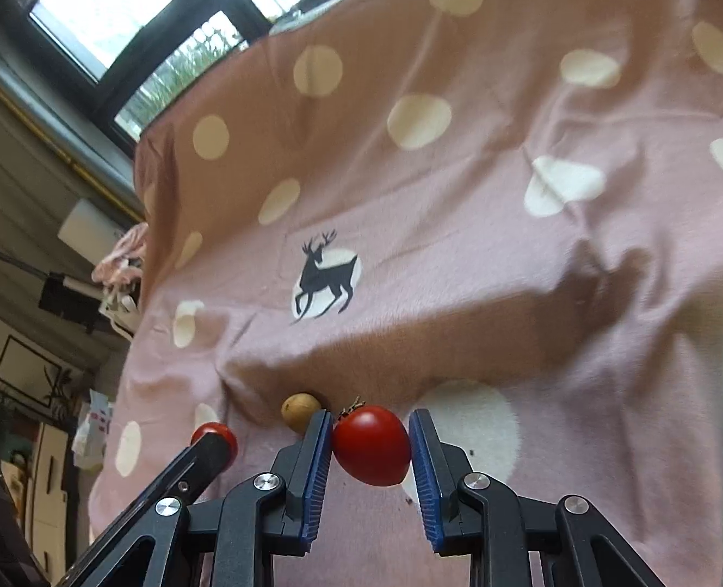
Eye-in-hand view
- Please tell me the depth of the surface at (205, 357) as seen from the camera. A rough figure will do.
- ~0.29 m
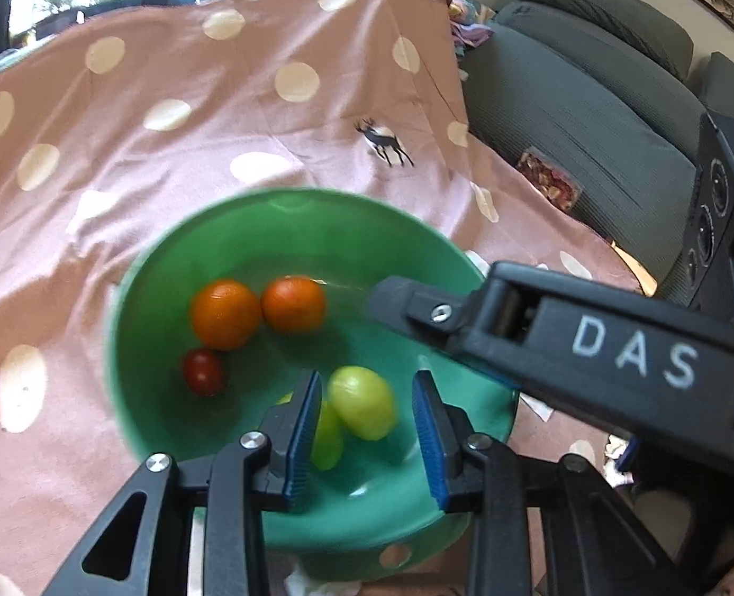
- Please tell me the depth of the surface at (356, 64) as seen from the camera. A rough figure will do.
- ~0.40 m
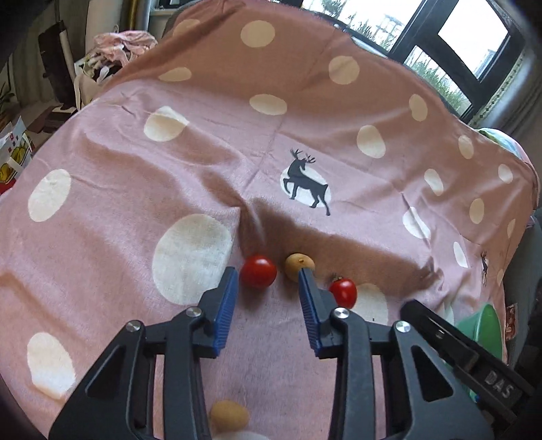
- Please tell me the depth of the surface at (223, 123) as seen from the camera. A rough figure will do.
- ~0.26 m
